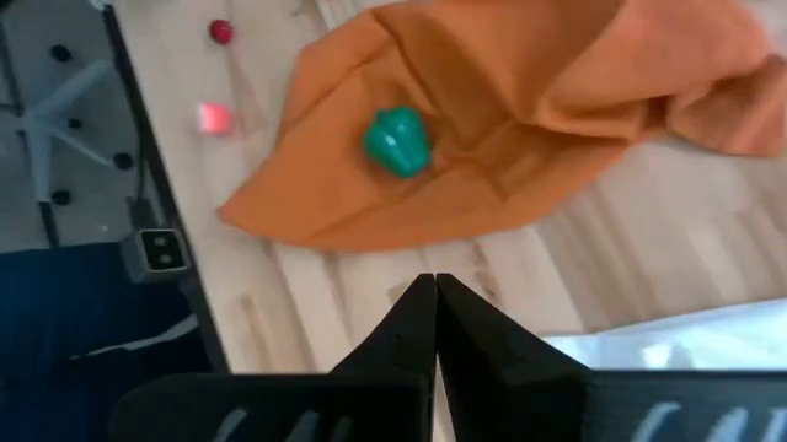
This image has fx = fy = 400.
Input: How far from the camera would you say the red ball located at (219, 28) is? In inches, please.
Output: 15 in.
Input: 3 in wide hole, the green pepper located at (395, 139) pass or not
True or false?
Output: True
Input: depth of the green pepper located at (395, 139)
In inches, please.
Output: The depth is 12 in.
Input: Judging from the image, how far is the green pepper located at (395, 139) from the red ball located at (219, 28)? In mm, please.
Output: roughly 234 mm
